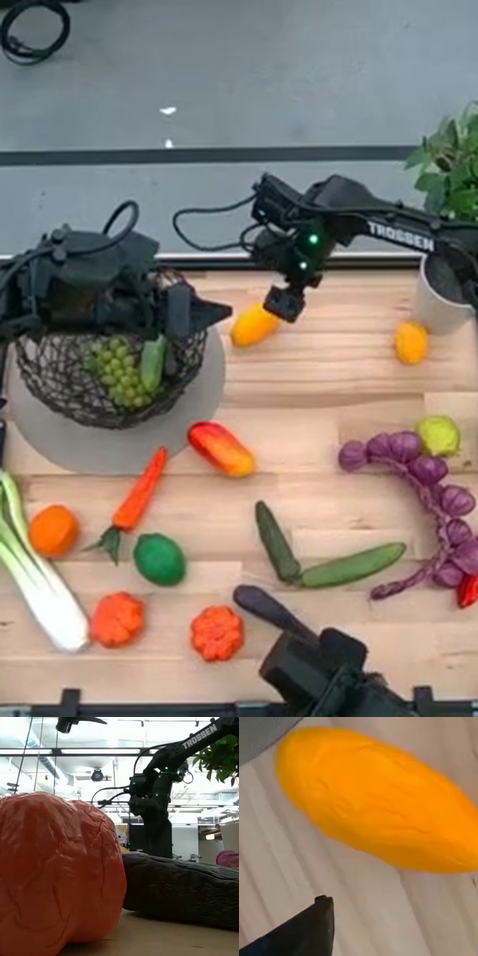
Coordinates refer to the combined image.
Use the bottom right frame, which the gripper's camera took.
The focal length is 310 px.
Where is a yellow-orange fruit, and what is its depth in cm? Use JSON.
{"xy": [385, 803], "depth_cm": 13.4}
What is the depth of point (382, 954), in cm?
20.0
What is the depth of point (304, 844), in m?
0.197
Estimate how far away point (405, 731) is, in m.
0.176
